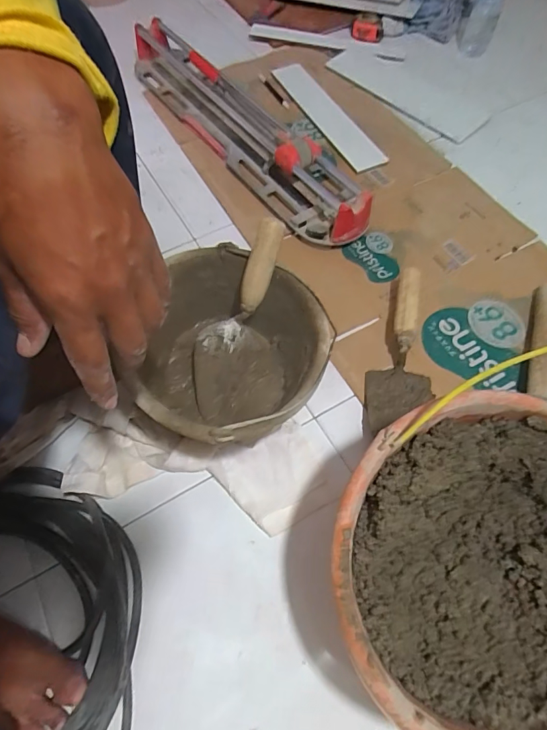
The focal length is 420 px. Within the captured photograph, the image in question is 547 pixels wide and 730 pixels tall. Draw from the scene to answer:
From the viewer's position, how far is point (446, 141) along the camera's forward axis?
88.6 centimetres

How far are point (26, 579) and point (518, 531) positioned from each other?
55.3 centimetres

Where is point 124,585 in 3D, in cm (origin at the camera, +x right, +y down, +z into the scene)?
(-17.1, 25.4, 48.8)

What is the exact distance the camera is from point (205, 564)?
51.5 centimetres

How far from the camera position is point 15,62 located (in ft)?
0.664

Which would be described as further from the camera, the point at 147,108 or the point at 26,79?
the point at 147,108

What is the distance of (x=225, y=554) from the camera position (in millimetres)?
521

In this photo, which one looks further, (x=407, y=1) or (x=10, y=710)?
(x=407, y=1)

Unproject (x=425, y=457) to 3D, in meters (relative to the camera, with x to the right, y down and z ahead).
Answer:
(0.140, 0.085, 0.389)

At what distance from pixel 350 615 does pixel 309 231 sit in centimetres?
58.6

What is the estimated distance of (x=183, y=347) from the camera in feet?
1.988

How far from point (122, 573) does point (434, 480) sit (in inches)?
14.43

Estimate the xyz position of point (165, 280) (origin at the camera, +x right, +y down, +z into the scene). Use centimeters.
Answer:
(-7.8, -6.1, 30.7)

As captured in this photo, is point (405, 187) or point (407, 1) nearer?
point (405, 187)

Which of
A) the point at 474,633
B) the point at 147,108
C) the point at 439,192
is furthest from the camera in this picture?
the point at 147,108

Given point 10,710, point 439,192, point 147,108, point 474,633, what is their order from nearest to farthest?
point 474,633 → point 10,710 → point 439,192 → point 147,108

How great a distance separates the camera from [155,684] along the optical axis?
1.488 ft

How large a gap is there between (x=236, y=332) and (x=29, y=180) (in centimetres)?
36.8

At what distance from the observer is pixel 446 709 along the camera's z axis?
0.323 metres

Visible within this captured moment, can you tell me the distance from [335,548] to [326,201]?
589mm

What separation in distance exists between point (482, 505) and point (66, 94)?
47.4 cm

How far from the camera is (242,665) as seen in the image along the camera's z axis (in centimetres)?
46.5

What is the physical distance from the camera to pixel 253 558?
51.9 cm
